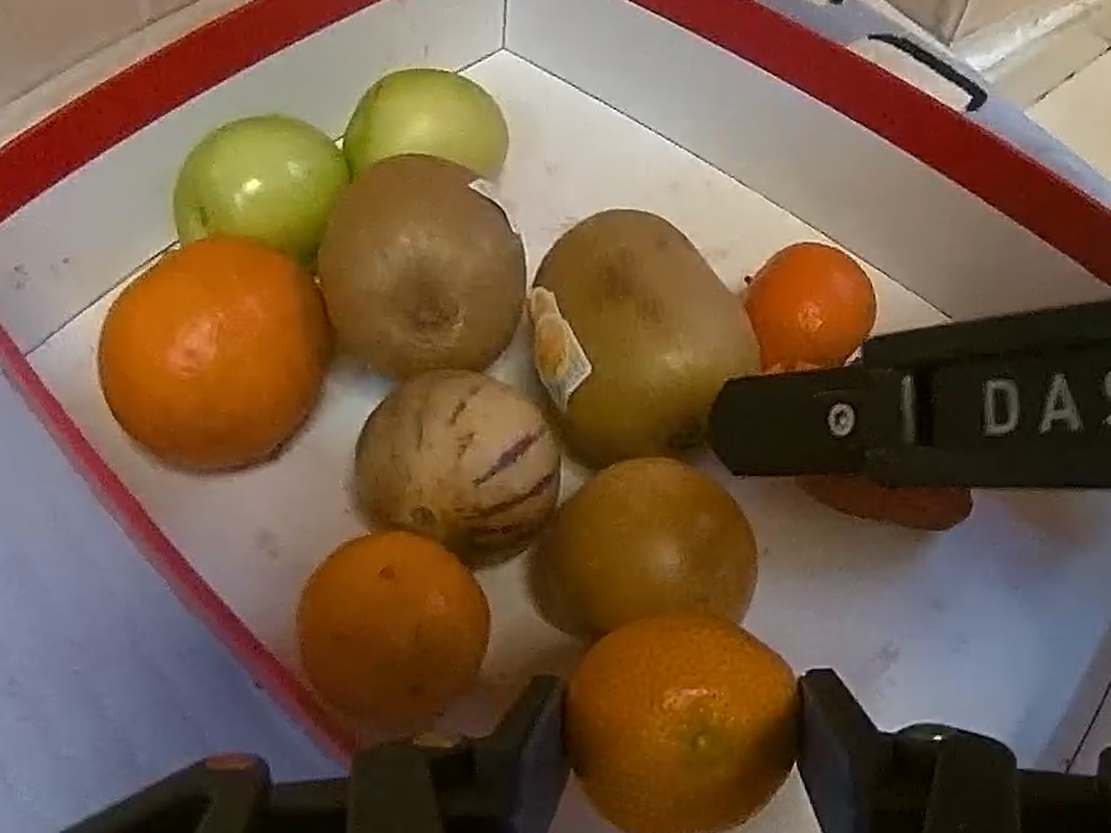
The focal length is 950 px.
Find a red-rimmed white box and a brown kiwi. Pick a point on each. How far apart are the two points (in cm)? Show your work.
Red-rimmed white box: pixel (1069, 625), depth ≈ 23.6 cm
Brown kiwi: pixel (420, 258), depth ≈ 20.2 cm
Difference across the image ≈ 18.5 cm
Depth difference = 23.6 - 20.2 = 3.4 cm
Straight-line distance = sqrt(difference across the image^2 + depth difference^2) = sqrt(18.5^2 + 3.4^2) = 18.8 cm
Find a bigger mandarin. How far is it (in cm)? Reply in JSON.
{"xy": [216, 344], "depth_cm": 18.9}
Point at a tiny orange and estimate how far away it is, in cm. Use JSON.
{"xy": [808, 305], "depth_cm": 23.6}
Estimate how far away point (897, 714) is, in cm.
21.7
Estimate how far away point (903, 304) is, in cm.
28.9
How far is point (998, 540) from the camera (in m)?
0.248
